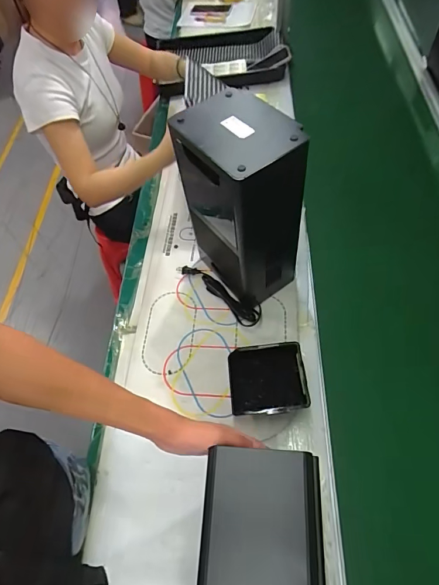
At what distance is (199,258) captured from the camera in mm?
893

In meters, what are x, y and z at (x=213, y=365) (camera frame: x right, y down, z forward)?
(-0.013, 0.149, 0.771)

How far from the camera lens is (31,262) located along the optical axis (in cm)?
203.7

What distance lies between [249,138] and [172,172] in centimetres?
41.3

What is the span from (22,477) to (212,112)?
1.833ft

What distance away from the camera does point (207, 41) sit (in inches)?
53.64

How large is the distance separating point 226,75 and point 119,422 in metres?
1.18

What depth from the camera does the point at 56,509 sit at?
43.2 cm

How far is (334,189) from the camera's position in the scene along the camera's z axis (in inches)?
69.31

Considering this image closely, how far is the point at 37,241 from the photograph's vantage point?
2.01m

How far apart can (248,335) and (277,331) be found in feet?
0.19

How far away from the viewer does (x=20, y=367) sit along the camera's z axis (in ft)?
1.30

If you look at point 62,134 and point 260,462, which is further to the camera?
point 62,134

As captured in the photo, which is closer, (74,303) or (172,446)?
(172,446)

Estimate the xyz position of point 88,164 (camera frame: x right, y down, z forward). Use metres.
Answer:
(-0.307, -0.298, 0.877)

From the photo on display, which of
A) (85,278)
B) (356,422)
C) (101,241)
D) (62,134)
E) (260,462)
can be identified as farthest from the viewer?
(85,278)

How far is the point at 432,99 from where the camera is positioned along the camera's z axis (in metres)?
1.35

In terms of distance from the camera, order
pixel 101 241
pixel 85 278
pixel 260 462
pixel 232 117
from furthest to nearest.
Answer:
pixel 85 278
pixel 101 241
pixel 232 117
pixel 260 462

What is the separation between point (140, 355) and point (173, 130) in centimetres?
43.9

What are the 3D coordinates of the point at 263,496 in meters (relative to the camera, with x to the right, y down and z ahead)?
(0.054, 0.252, 0.465)

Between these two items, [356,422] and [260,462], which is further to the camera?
[356,422]

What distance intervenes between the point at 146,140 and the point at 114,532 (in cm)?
158.2

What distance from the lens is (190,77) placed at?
106.8 cm
